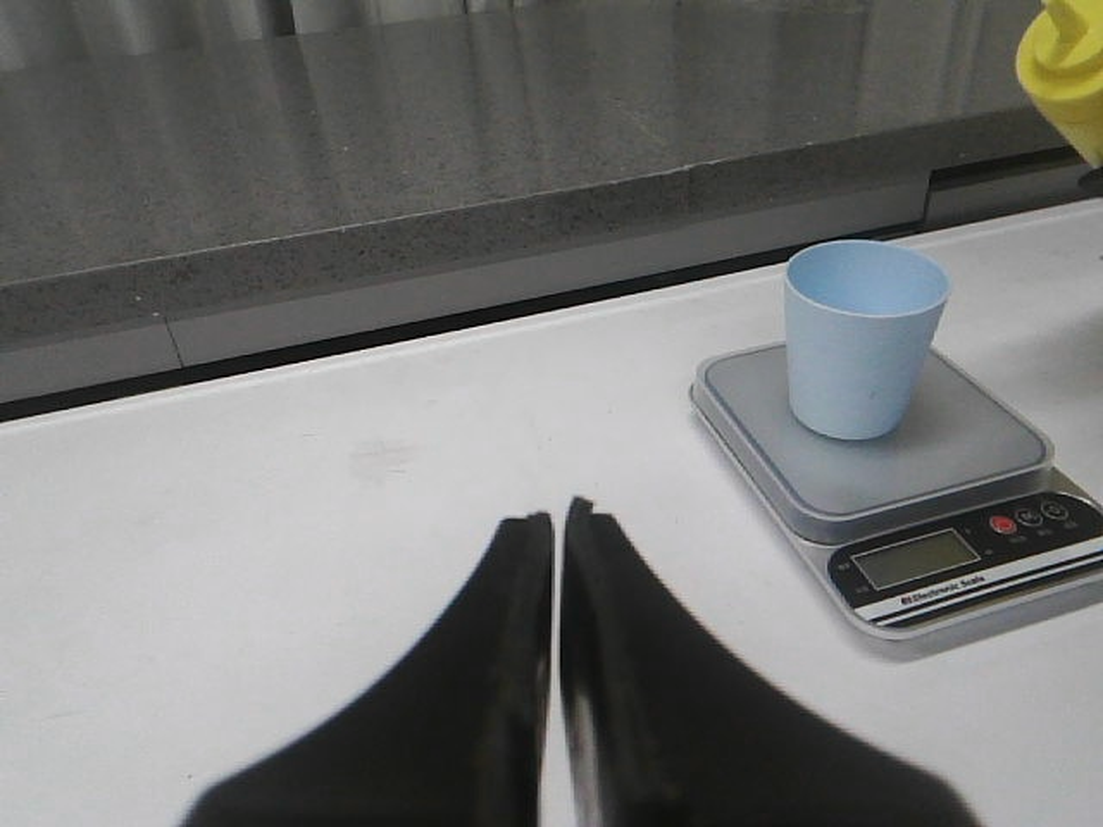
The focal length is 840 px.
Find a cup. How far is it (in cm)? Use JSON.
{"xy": [862, 335], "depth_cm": 38.7}
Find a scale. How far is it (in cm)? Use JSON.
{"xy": [905, 462], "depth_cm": 42.2}
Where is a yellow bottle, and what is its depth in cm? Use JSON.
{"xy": [1064, 71], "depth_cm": 39.1}
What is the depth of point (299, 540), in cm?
45.6
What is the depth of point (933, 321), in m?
0.392
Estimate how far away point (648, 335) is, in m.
0.602
